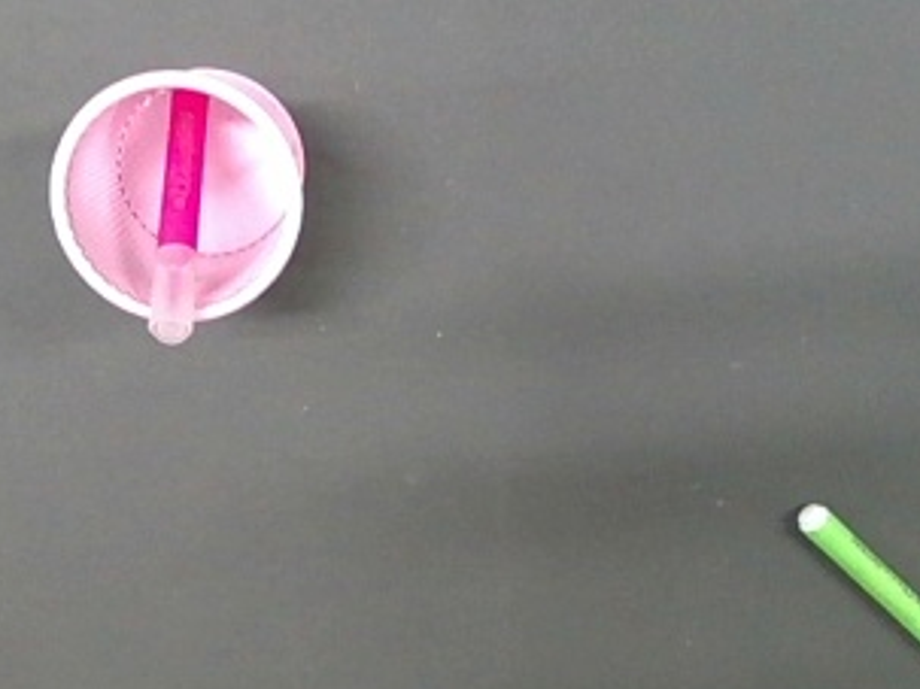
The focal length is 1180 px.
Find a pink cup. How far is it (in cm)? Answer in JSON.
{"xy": [104, 180], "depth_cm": 48.1}
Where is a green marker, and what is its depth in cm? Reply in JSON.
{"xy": [833, 538], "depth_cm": 55.3}
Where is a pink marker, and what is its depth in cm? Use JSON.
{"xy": [174, 280], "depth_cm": 42.6}
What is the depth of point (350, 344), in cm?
53.6
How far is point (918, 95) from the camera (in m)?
0.503
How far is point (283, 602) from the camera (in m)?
0.577
